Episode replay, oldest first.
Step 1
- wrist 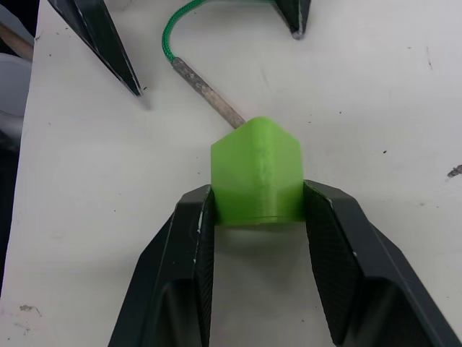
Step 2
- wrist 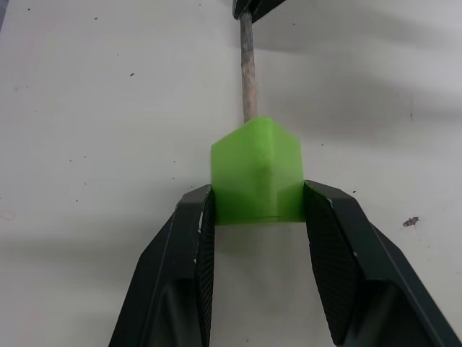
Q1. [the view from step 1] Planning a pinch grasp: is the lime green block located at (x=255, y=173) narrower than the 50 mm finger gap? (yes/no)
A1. yes

